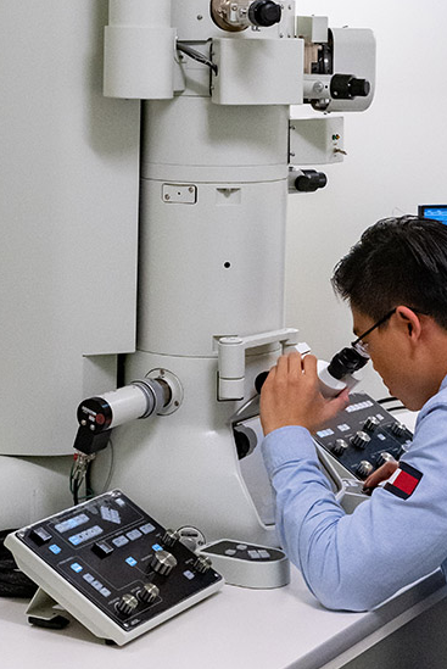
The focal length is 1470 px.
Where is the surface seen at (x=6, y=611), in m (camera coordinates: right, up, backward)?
(-0.27, -0.35, -1.88)

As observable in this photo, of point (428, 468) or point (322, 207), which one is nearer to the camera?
point (428, 468)

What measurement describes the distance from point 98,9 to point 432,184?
2.35 m

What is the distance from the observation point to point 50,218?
2.04 metres

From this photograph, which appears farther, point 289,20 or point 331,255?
point 331,255

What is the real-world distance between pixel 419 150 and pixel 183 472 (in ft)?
7.77

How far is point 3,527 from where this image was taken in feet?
6.69

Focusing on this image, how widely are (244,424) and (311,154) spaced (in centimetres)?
42

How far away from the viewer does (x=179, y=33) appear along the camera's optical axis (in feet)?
6.70

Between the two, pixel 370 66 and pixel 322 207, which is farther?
pixel 322 207

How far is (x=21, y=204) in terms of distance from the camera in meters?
2.05

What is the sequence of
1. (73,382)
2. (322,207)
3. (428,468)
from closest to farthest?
1. (428,468)
2. (73,382)
3. (322,207)

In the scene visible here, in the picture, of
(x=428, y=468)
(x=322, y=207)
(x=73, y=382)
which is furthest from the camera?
(x=322, y=207)

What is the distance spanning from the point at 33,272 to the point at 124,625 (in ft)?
1.79

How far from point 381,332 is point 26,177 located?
535 millimetres

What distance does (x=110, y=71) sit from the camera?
6.49ft

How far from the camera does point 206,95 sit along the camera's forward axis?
206 cm

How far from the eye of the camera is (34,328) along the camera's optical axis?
2.07 m

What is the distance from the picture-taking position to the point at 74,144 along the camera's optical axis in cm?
203

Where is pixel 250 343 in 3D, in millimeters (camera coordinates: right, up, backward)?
(38, -12, -2102)

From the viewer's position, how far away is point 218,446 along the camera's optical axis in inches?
82.8

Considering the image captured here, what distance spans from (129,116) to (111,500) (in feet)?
1.77

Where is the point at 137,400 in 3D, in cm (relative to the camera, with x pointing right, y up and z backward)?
(-12, -9, -203)
